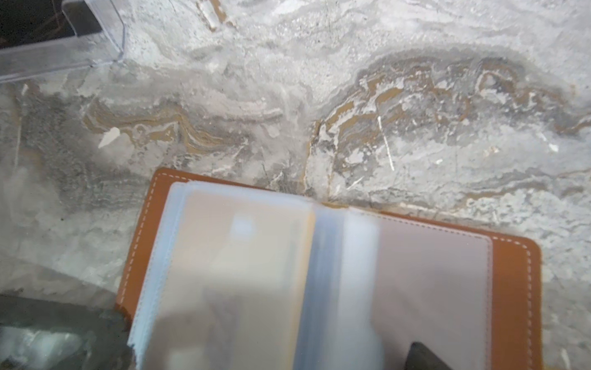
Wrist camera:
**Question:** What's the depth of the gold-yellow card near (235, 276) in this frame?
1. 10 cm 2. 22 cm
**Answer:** 1

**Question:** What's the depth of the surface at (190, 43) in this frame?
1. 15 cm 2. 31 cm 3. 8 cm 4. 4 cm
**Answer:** 1

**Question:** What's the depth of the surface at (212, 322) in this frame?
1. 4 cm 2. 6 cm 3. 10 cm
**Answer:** 3

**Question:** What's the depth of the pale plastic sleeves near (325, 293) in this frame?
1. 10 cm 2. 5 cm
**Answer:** 1

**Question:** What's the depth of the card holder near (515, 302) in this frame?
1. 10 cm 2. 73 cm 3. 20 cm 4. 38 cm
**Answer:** 1

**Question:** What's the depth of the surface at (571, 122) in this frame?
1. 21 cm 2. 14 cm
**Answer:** 2

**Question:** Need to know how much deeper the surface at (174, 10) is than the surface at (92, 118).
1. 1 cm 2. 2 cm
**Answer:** 2

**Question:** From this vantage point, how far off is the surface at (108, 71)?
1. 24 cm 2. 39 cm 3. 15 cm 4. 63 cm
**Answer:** 3

